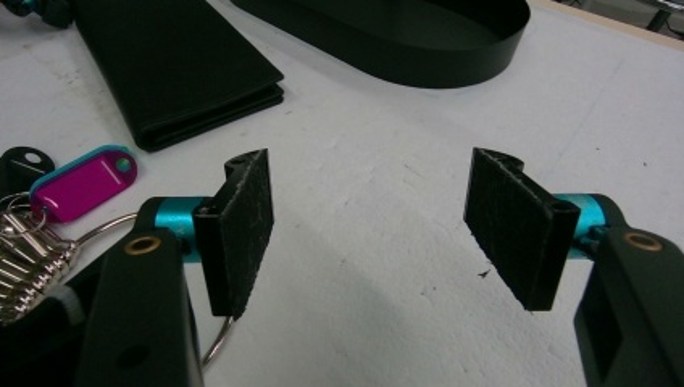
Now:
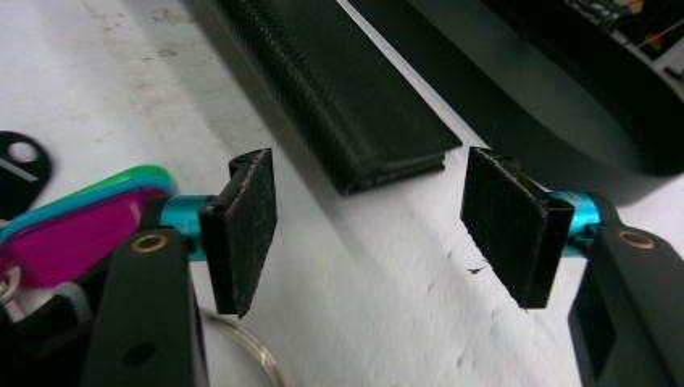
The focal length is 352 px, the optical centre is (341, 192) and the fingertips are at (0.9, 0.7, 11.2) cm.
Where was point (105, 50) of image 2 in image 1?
[72, 95]
